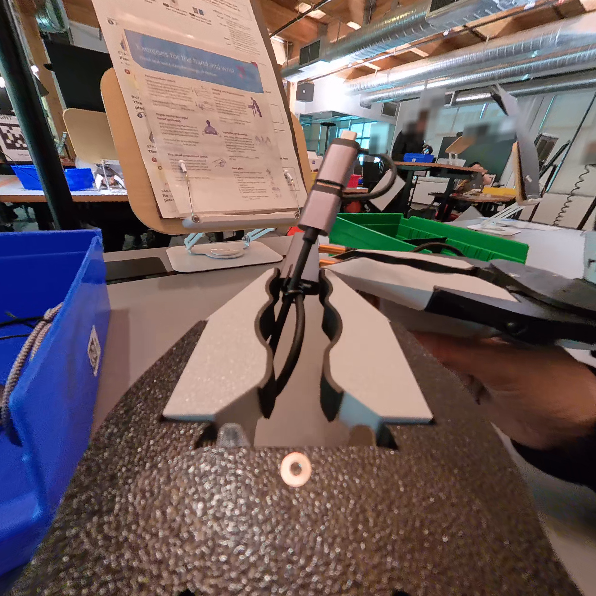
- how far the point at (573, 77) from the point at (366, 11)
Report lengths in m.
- 4.158 m
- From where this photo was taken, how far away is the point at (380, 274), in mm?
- 144 mm
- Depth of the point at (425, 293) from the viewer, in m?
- 0.132 m
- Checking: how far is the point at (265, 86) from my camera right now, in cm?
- 47.9 cm
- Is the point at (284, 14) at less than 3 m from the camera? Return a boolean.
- False
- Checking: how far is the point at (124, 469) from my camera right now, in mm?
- 53 mm
